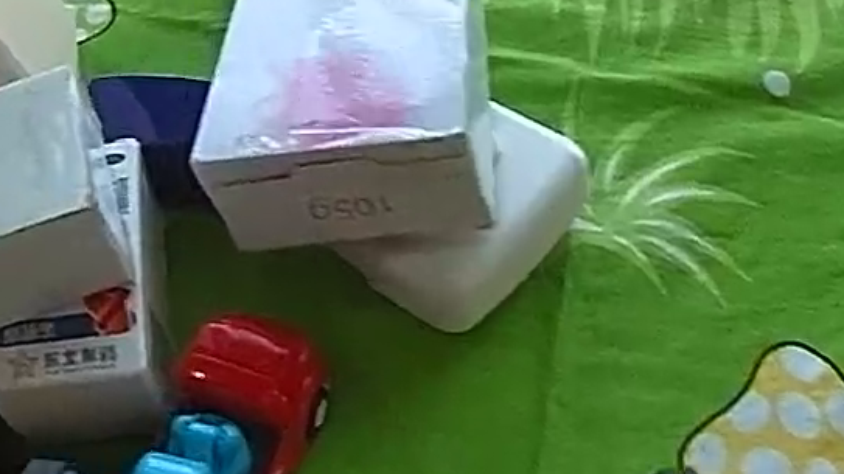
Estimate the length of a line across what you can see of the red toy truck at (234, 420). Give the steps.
Actual size ~ 3.4 cm
Opposite edges: (175, 400), (307, 446)
Size in the image = sqrt((307 - 175)**2 + (446 - 400)**2) = 140 px
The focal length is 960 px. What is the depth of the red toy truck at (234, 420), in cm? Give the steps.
Distance = focal length * actual size / size in the image = 960 * 3.4 / 140 = 23.3 cm
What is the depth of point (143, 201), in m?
0.239
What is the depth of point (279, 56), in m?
0.238
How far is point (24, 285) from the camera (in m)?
0.206
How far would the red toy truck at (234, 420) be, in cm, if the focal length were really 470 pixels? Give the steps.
Distance = focal length * actual size / size in the image = 470 * 3.4 / 140 = 11.4 cm
